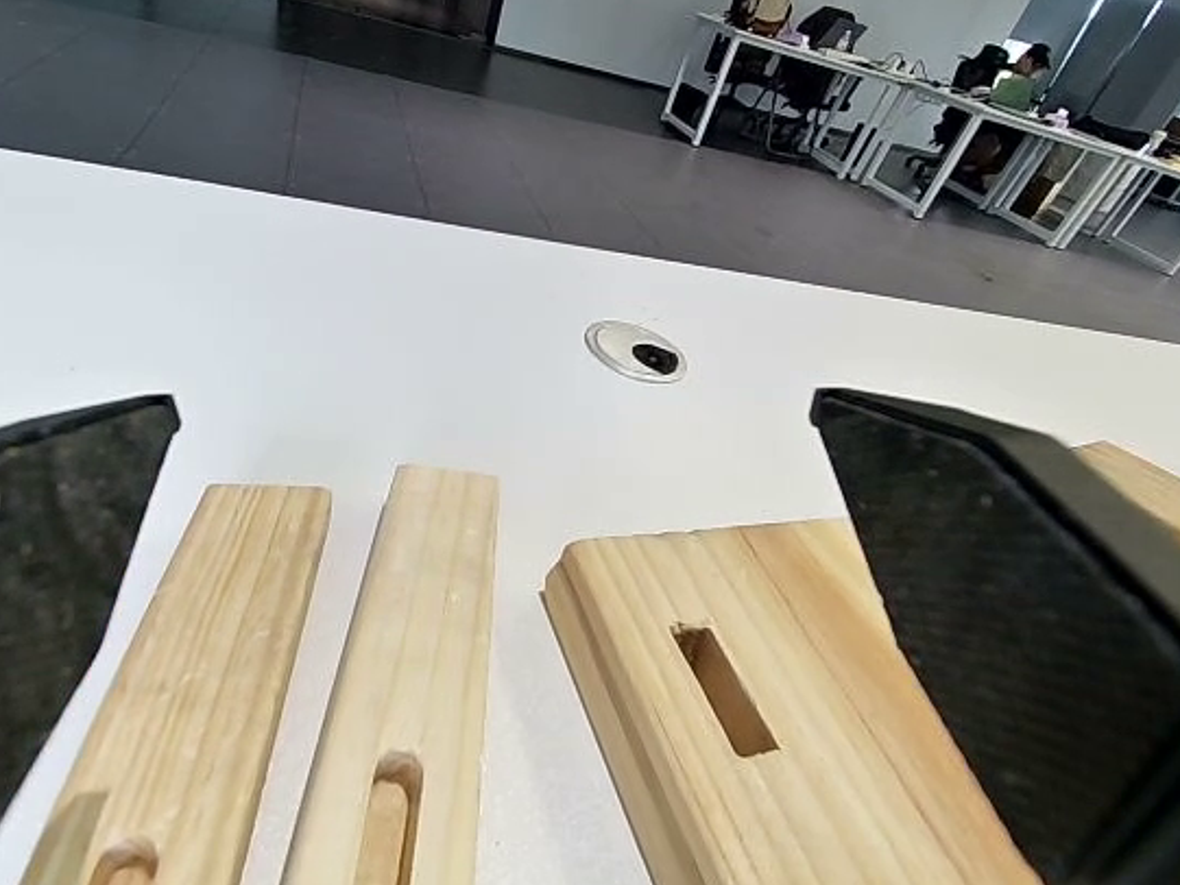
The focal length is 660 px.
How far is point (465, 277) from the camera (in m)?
0.406
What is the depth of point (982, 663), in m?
0.063
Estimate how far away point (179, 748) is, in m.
0.141
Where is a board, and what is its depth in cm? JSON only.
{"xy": [160, 796], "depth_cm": 13.3}
